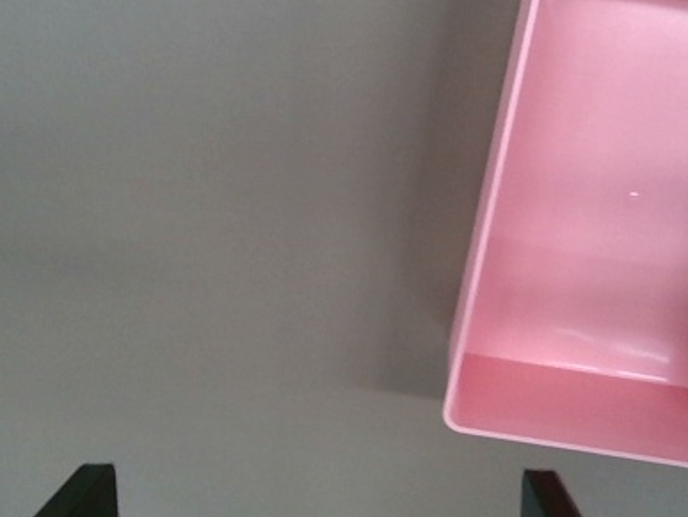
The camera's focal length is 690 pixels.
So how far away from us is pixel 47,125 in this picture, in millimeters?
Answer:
~530 mm
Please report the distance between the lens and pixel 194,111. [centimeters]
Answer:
~51.7 cm
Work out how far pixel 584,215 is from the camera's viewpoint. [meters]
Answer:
~0.517 m
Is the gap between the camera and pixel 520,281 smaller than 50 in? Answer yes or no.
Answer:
Yes
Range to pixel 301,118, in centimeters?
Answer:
~51.1 cm
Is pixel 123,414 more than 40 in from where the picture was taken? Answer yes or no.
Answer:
No
